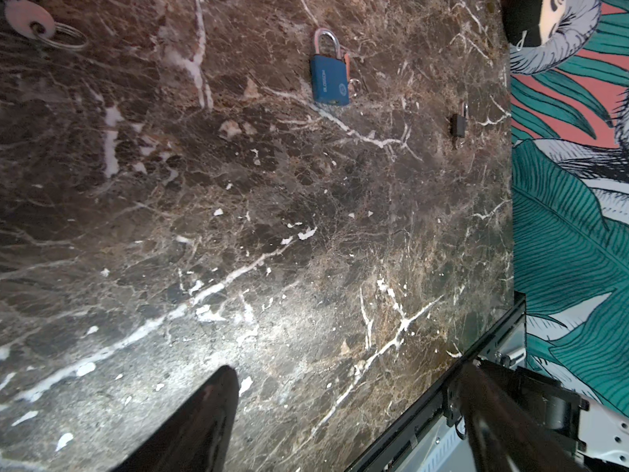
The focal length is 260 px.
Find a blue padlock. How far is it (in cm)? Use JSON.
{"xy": [328, 67], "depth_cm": 24.1}
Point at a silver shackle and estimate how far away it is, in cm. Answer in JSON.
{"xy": [325, 32], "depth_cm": 24.8}
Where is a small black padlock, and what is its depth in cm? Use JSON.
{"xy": [459, 120], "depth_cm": 40.9}
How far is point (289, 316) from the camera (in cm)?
23.8
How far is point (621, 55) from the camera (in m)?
0.504
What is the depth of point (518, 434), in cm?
6.7
